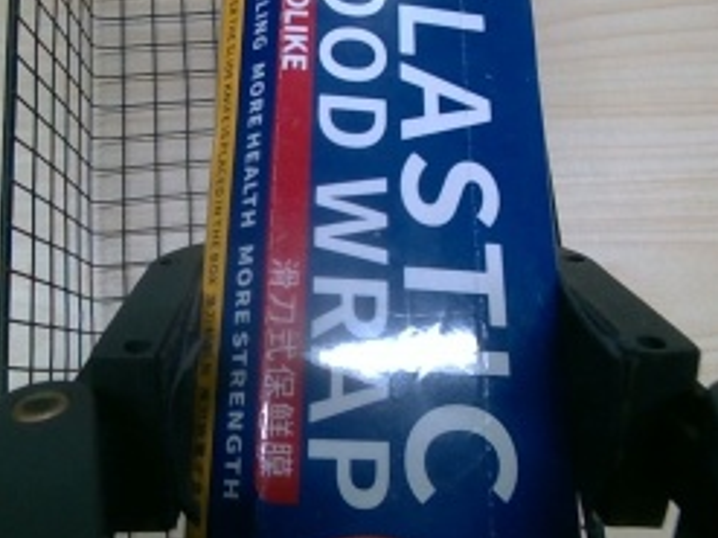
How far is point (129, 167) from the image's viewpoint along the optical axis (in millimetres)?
245

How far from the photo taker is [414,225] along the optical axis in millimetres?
88

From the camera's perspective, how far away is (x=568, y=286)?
89mm

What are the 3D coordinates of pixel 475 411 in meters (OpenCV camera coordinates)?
(0.015, 0.018, 0.082)

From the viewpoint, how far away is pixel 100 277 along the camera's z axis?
238 millimetres

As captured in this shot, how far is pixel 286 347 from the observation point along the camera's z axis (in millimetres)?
80

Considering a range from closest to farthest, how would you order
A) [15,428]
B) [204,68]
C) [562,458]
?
[15,428] → [562,458] → [204,68]

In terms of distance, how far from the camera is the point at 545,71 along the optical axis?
0.884 feet

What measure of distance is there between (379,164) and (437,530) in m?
0.048

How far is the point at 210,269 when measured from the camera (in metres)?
0.086

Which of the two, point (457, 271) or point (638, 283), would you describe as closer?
point (457, 271)

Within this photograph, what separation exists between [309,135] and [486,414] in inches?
1.74

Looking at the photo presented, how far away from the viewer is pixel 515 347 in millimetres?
86

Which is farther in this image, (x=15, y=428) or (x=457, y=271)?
(x=457, y=271)

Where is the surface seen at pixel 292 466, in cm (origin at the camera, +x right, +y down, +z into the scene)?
(-0.8, 2.4, 7.6)

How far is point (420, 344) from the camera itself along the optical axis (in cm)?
8.3

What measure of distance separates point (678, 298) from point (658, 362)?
20.9 cm

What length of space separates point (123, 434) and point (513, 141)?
0.219ft

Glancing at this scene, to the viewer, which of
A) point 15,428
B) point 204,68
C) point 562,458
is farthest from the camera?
point 204,68

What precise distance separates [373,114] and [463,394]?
0.041m

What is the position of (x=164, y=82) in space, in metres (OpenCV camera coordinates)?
(-0.081, -0.077, 0.254)

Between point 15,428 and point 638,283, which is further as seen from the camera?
point 638,283

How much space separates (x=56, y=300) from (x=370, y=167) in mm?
188
